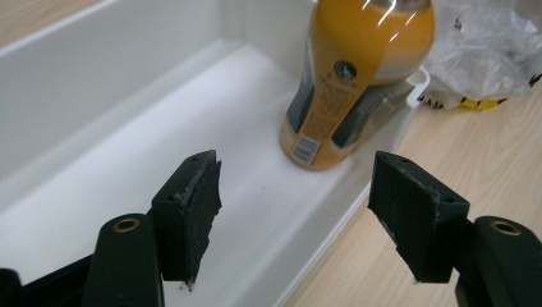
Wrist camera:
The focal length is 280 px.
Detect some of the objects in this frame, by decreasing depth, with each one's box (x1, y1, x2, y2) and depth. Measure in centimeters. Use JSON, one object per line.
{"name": "white plastic tray", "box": [0, 0, 428, 307], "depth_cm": 22.0}
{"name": "clear plastic bag", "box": [421, 0, 542, 109], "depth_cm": 20.5}
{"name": "orange plastic bottle", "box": [280, 0, 435, 170], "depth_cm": 11.9}

